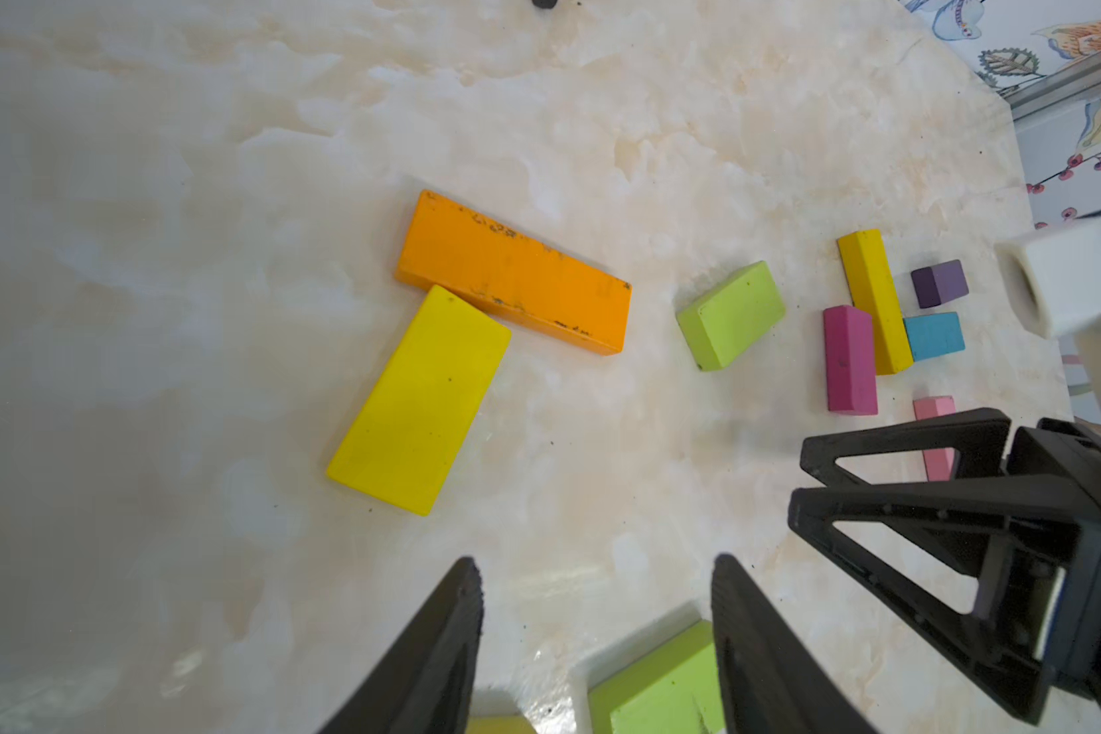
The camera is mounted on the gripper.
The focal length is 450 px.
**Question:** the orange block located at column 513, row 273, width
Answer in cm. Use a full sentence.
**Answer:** The breadth of the orange block located at column 513, row 273 is about 3cm.

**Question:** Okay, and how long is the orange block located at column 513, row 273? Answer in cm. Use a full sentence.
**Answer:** Measured end to end, the orange block located at column 513, row 273 is approximately 8cm.

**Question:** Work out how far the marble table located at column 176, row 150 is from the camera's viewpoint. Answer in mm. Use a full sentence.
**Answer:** Seen from the camera, the marble table located at column 176, row 150 lies at a depth of 125mm.

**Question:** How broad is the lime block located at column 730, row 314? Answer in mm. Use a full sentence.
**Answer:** The breadth of the lime block located at column 730, row 314 is about 33mm.

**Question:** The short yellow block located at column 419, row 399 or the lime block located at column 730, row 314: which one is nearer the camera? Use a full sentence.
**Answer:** Of the lime block located at column 730, row 314 and the short yellow block located at column 419, row 399, the one nearer the lens is the short yellow block.

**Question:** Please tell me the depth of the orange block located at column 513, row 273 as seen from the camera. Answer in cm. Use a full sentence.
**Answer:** The distance from the camera to the orange block located at column 513, row 273 is 16cm.

